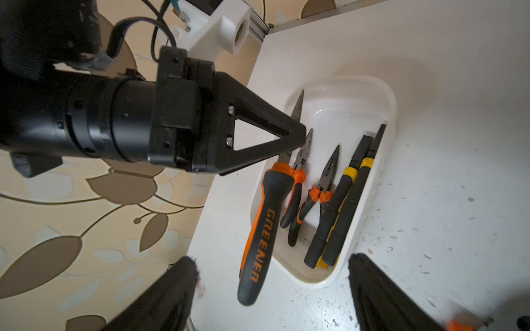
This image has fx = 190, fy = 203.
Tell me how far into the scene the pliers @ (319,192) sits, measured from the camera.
About 276 millimeters.
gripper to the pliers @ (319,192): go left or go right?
Right.
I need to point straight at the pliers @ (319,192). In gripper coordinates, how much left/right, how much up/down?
73 millimeters to the right; 73 millimeters down.
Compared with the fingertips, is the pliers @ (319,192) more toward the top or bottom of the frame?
Top.
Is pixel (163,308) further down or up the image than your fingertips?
Down.
